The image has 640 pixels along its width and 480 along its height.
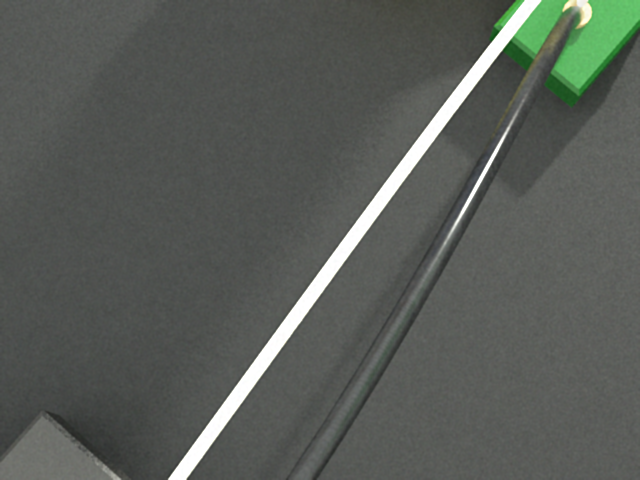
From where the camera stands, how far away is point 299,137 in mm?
751

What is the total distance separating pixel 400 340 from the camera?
1.832 feet

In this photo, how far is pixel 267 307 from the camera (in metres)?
0.738

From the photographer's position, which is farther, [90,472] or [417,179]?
[417,179]

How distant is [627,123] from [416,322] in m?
0.139

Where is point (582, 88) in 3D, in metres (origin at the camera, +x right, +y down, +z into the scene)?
(0.121, -0.070, 0.729)

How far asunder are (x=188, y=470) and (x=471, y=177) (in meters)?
0.157

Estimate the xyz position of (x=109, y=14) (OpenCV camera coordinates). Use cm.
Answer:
(-10.2, -10.9, 76.1)

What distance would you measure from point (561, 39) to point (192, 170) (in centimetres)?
18.7

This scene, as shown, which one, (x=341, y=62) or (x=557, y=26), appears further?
(x=341, y=62)

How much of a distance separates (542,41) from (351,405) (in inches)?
10.13

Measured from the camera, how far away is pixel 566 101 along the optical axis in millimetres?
749

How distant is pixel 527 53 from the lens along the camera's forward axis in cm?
73.3

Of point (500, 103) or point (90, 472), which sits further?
point (500, 103)

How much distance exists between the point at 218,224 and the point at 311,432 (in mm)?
107

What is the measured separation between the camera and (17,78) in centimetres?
75.6

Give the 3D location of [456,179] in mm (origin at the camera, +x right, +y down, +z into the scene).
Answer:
(65, -29, 747)

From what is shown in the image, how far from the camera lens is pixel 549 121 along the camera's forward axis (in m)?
0.752

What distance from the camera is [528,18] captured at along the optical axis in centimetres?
73.4

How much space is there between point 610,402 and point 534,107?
0.144 meters

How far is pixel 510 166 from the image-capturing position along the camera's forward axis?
74.8cm
